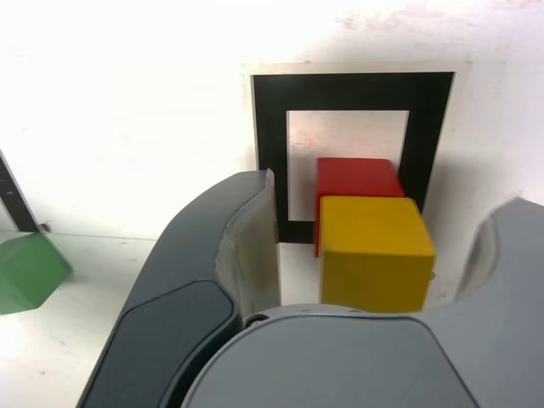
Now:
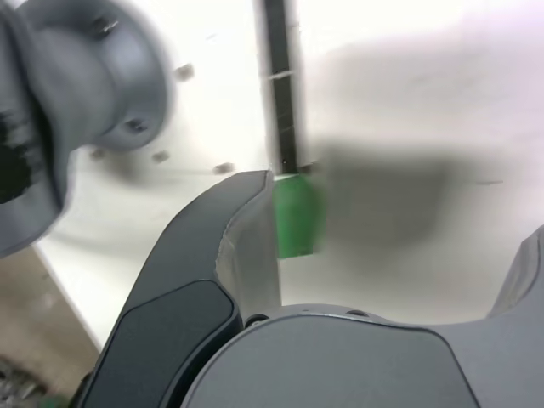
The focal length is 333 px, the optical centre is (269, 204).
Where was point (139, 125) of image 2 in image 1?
out of view
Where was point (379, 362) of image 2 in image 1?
on the gripper
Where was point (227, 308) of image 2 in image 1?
on the gripper
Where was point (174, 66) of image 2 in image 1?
out of view
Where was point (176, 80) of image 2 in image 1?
out of view
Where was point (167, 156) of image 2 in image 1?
out of view
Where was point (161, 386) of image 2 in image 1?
on the gripper
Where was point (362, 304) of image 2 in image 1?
hidden
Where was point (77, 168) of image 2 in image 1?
out of view
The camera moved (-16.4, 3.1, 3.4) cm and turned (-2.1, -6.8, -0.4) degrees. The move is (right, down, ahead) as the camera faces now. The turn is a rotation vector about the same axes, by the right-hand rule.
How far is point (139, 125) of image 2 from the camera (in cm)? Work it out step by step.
Match in image 1: out of view, so can't triangulate
Depth by eye: about 22.3 cm
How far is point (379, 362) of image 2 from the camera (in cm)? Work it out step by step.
Match in image 1: it moves with the camera, so can't triangulate
Depth by eye: about 5.2 cm
